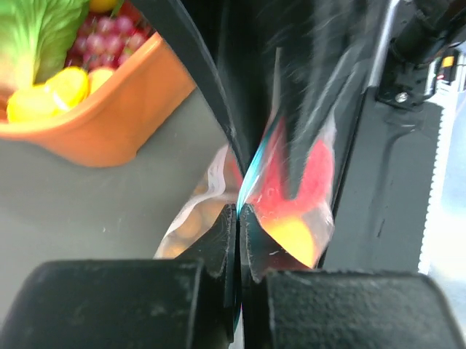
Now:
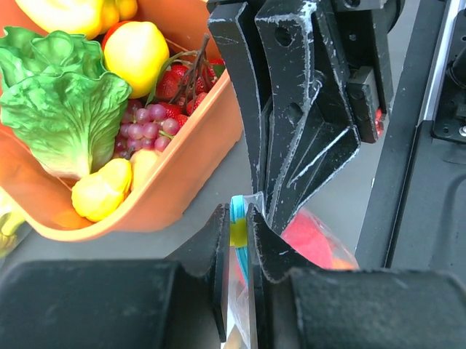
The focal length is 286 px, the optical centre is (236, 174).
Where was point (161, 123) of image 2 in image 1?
[127, 40]
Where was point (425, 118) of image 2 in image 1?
[370, 84]
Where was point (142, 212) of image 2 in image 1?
[103, 122]
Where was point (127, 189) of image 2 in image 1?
hidden
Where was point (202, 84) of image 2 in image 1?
hidden
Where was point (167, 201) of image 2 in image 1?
[129, 122]
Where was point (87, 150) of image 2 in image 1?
[34, 51]
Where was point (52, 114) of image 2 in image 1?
out of view
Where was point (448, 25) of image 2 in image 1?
[391, 9]
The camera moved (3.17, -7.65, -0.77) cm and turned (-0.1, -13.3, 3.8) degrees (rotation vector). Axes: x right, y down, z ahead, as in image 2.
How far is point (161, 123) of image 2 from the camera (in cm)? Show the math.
Same point in image 1: (127, 40)
Lens distortion: small
Without the rotation = (127, 40) rotated by (0.1, 13.3, -3.8) degrees = (190, 52)
Parallax in y = 52 − 123 = -71 px
Pixels from centre = 52 − 174 = -122 px
Depth = (focal length × move down − pixels from centre × move ahead) ÷ parallax = (286 × (-7.65) − (-122) × (-0.77)) ÷ (-71) = (-2187.9 − 93.94) ÷ (-71) = -2281.84 ÷ (-71) = 32.1 cm
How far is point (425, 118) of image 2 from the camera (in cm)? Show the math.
Same point in image 1: (370, 84)
Lens distortion: small
Without the rotation = (370, 84) rotated by (0.1, 13.3, -3.8) degrees = (455, 57)
Parallax in y = 57 − 118 = -61 px
Pixels from centre = 57 − 174 = -117 px
Depth = (focal length × move down − pixels from centre × move ahead) ÷ parallax = (286 × (-7.65) − (-117) × (-0.77)) ÷ (-61) = (-2187.9 − 90.09) ÷ (-61) = -2277.99 ÷ (-61) = 37.3 cm
